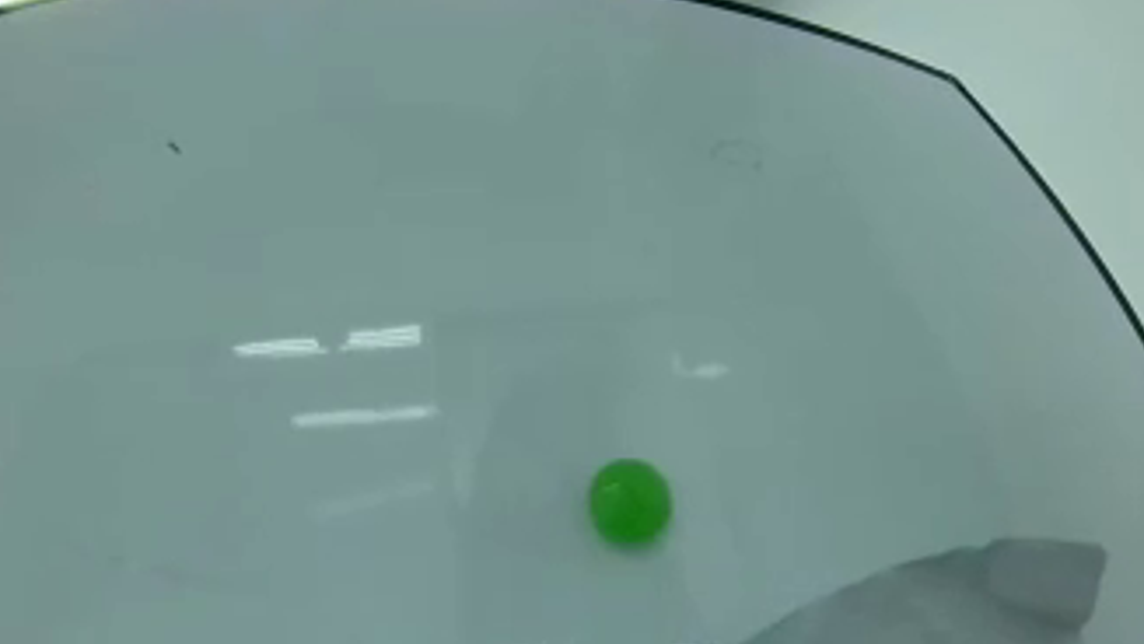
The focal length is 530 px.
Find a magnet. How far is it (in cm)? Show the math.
Position in the image: (631, 505)
Edges: (631, 460), (631, 547)
Size in pixels = 547 - 460 = 87 px
Actual size ≈ 3.1 cm
Depth = focal length × actual size / size in pixels = 530 × 3.1 / 87 = 18.9 cm
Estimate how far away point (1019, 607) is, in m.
0.208
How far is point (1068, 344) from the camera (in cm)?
33.4
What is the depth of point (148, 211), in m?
0.195
